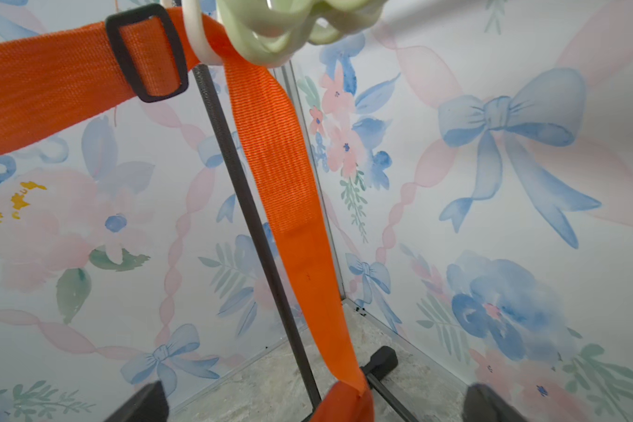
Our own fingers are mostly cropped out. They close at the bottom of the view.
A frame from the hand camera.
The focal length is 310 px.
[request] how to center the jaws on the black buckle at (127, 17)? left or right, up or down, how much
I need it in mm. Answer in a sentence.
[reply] Lining the jaws up with the black buckle at (127, 17) requires a translation of 84 millimeters to the left and 102 millimeters up.
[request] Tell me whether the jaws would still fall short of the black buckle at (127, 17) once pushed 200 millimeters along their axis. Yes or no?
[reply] no
